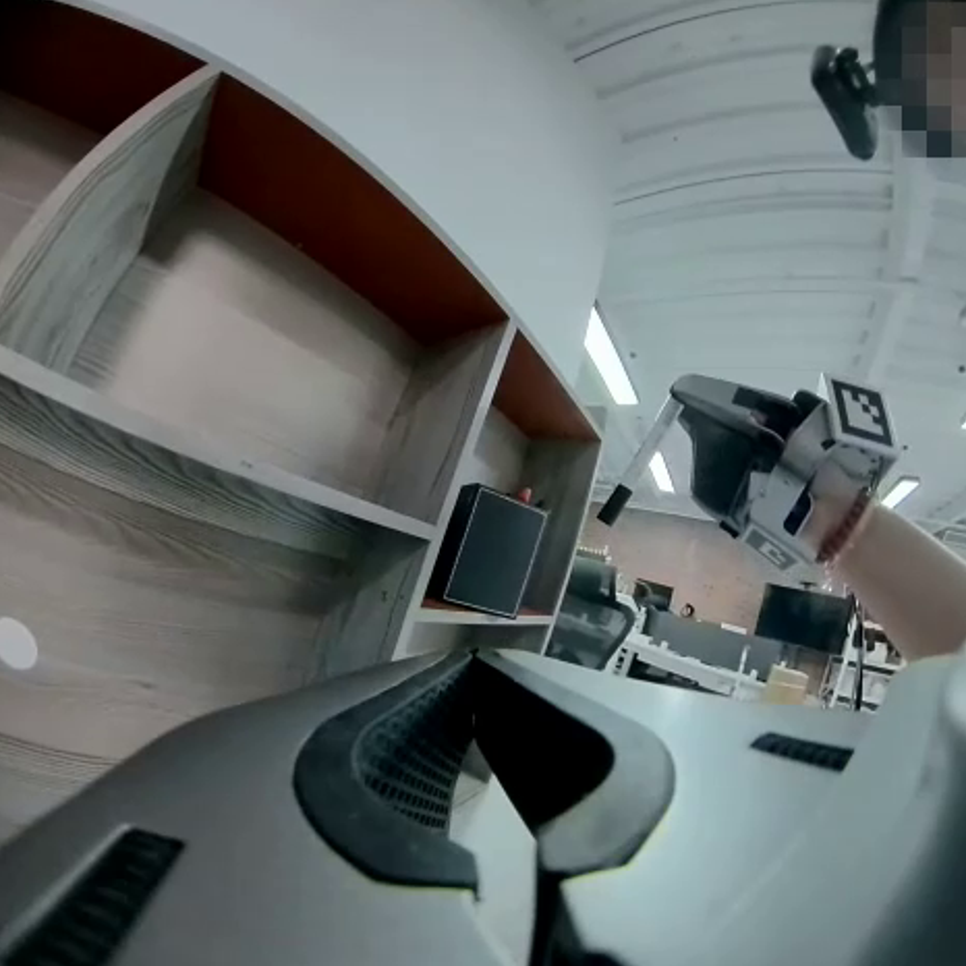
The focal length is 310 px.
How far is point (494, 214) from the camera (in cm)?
38.8
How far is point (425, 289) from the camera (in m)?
0.26
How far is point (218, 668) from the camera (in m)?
0.23
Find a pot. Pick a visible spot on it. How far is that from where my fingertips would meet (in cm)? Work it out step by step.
Where the fingertips would meet: pixel (490, 644), depth ≈ 11.0 cm
Pot: pixel (494, 550), depth ≈ 29.9 cm
Forward = object depth − fingertip depth = 29.9 − 11.0 = 18.9 cm
Right of the fingertips ≈ 1.6 cm
Down from the fingertips ≈ -0.5 cm
Straight-line distance = √(forward² + right² + down²) = √(18.9² + 1.6² + (-0.5)²) = 19.0 cm
